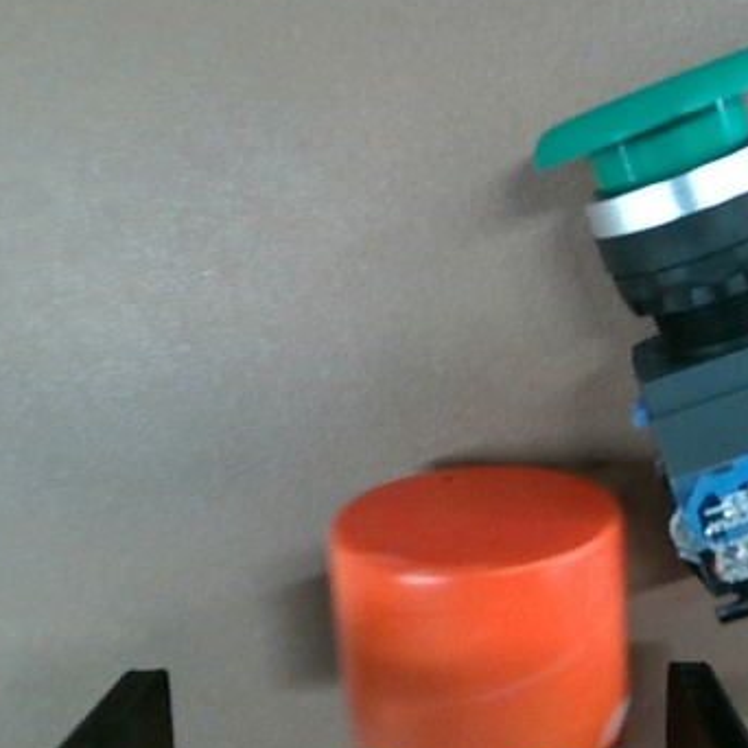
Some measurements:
Q: If this photo were rotated 90 degrees clockwise, would the orange cylinder at (477,574) be above or below the green-capped button at (685,121)?
A: above
Q: If the green-capped button at (685,121) were nudged slightly to the left in the image, would the gap between it and the orange cylinder at (477,574) in the photo shrink?
A: yes
